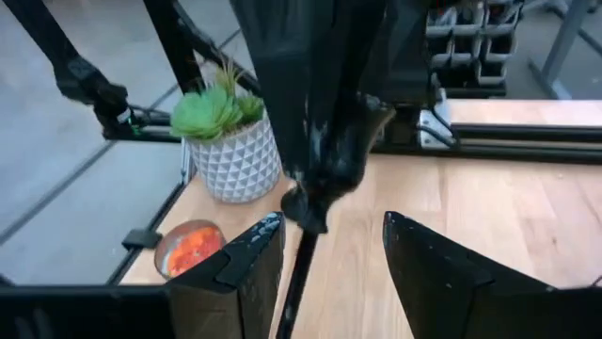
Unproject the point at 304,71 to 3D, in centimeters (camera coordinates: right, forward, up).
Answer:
(0.0, 7.7, 2.6)

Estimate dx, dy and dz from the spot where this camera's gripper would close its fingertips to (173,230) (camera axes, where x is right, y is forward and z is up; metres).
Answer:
(-0.162, 0.245, -0.049)

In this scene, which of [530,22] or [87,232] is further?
[530,22]

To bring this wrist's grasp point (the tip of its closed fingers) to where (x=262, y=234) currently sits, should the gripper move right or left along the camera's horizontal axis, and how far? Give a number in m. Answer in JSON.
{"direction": "left", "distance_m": 0.022}

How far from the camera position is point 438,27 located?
190.4 cm

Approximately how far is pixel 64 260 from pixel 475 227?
1851mm

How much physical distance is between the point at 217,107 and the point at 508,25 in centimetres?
210.2

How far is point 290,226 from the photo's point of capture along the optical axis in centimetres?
44.5

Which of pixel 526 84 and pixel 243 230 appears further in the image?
pixel 526 84

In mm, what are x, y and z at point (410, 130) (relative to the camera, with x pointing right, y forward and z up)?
(178, 499, 69)

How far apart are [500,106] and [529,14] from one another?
3375 mm

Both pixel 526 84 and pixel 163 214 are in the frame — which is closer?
pixel 163 214

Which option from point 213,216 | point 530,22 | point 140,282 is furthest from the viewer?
point 530,22

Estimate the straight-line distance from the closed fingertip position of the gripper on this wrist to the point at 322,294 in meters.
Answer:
0.285

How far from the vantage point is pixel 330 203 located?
0.097 meters

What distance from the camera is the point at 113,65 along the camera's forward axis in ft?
10.609

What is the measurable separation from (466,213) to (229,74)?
1.295 feet

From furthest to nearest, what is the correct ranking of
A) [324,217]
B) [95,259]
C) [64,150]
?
[64,150] → [95,259] → [324,217]

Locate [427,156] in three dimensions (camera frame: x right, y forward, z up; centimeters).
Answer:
(21.2, 51.6, 2.7)

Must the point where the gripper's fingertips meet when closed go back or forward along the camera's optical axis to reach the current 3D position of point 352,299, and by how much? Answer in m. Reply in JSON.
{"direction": "forward", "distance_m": 0.244}

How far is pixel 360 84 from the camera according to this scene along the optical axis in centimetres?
8.5

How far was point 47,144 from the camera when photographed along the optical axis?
2440 millimetres

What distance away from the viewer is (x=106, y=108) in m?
0.639

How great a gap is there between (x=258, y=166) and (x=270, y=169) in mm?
32

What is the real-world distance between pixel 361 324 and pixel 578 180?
38.5 cm

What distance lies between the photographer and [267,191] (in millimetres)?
495

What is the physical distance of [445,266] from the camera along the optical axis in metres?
0.067
